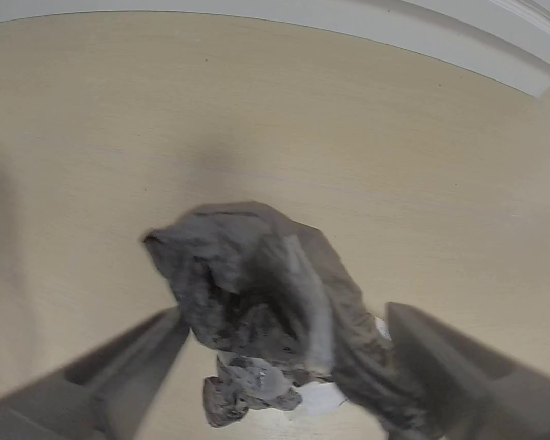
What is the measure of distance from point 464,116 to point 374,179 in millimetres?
192

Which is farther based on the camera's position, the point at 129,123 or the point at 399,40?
the point at 399,40

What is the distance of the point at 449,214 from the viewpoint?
25.5 centimetres

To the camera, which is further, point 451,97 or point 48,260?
point 451,97

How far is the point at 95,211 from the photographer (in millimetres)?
231

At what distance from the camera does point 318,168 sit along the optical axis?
26.1cm

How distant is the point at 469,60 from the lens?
311 mm

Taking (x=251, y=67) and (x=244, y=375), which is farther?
(x=251, y=67)

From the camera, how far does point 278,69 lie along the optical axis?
0.30 m

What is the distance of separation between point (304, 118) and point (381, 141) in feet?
0.30

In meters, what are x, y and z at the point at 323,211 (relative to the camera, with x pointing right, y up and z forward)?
(0.046, 0.007, 0.248)

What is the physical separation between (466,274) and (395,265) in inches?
3.32

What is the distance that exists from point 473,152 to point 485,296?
18.0 centimetres

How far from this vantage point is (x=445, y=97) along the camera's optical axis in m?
0.31

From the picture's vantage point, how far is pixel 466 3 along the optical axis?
0.22 meters

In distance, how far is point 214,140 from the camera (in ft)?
0.86

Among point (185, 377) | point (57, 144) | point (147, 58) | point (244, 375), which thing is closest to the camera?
point (244, 375)

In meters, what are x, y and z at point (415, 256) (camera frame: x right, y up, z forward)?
(0.135, -0.039, 0.240)

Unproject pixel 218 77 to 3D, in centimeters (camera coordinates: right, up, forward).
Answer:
(-7.0, 17.0, 28.8)

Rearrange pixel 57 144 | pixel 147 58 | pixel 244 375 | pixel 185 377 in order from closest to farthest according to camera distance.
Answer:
pixel 244 375 → pixel 185 377 → pixel 57 144 → pixel 147 58

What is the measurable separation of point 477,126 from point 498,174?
0.247 feet

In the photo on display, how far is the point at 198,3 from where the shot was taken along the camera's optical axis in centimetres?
30.5

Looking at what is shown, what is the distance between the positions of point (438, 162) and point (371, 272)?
15.8cm
